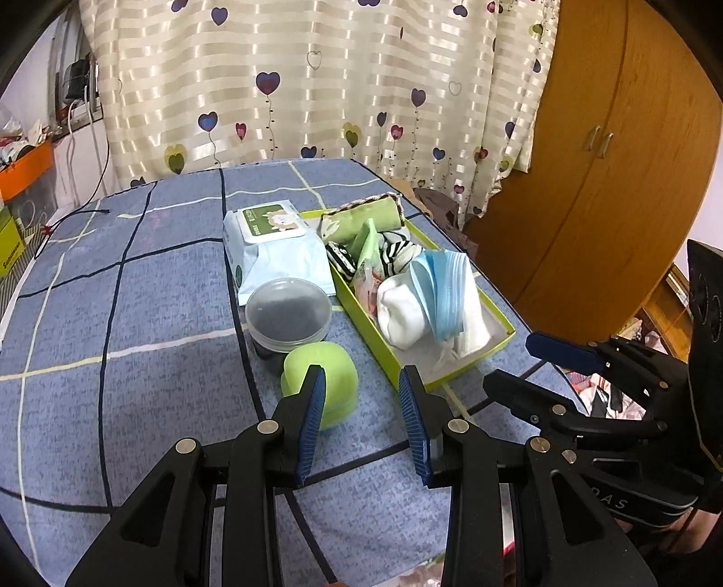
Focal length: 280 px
**Question:** I want to know how far point (471,147) is from the camera. I need it in millimeters.
**Answer:** 813 mm

**Question:** I want to know how far point (141,267) is from the camera. I need it in millimeters.
**Answer:** 289 mm

**Question:** I want to know how far point (373,380) is from the camera. I need it in millimeters.
**Answer:** 250 mm

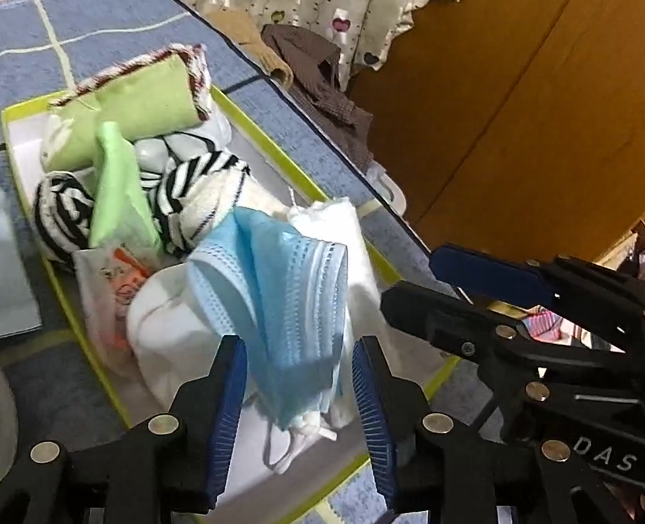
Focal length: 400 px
**Question:** I want to know how far point (582,372) is from the camera. I need it in millimeters.
**Answer:** 100 mm

**Question:** I want to know how far point (57,146) is from the camera. I need it in millimeters.
**Answer:** 193 mm

**Question:** I want to know how far point (545,198) is from the camera. I need it in millimeters.
**Answer:** 816 mm

